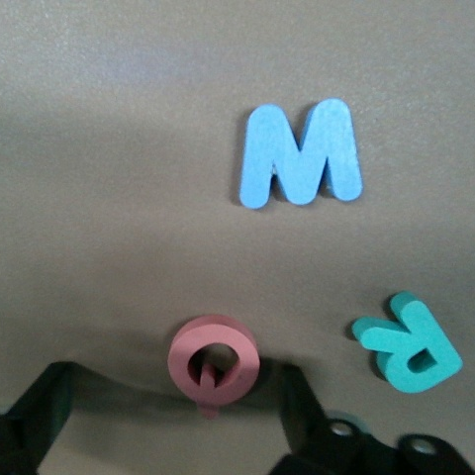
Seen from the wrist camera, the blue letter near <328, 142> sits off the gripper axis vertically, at 9.6 centimeters up.
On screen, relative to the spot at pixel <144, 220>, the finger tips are lower.
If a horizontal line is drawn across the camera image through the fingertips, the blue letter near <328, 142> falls above it.
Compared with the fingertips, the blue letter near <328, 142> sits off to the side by 4.9 centimeters to the right.
